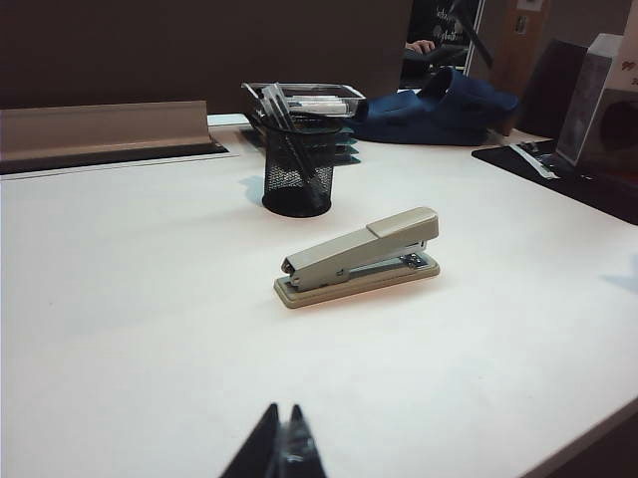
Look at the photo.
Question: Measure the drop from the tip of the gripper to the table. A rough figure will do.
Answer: 6 inches.

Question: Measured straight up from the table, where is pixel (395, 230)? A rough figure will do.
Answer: 2 inches.

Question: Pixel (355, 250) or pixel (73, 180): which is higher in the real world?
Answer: Pixel (355, 250).

